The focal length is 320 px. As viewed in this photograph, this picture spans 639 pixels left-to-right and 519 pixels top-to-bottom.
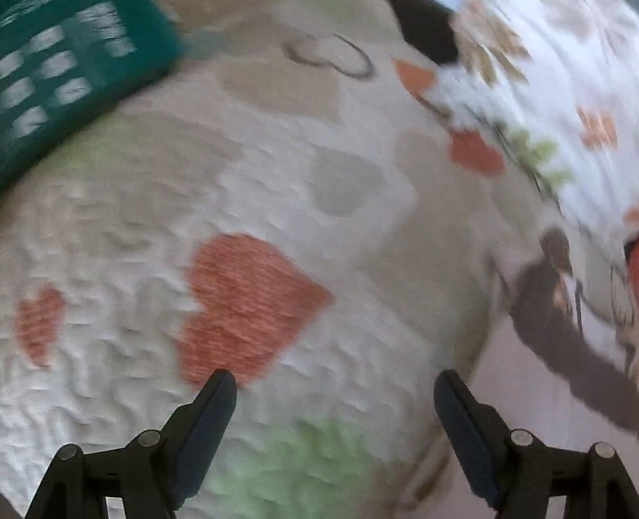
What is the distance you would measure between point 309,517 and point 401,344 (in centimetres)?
11.7

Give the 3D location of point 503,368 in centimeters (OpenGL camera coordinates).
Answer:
(12.4, -7.2, -17.8)

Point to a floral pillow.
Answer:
[570, 74]

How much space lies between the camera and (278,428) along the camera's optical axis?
0.456ft

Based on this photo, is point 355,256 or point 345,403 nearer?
point 345,403

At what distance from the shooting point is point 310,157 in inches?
8.90

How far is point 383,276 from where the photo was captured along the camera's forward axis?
203 mm

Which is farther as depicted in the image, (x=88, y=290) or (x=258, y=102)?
(x=258, y=102)

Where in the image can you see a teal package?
(58, 74)

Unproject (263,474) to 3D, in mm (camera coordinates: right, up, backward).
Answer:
(-29, -104, -126)

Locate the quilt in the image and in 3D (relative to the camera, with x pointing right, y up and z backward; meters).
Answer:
(237, 233), at (-0.048, 0.016, -0.182)

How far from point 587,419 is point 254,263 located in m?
0.337

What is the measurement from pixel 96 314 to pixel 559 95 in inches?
19.52

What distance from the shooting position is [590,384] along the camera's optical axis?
0.702ft

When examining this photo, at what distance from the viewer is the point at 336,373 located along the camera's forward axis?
0.162 metres

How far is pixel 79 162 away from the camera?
160mm

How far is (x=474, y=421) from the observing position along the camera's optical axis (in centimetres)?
7.0

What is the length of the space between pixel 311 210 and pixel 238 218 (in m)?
0.048

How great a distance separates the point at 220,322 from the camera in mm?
156
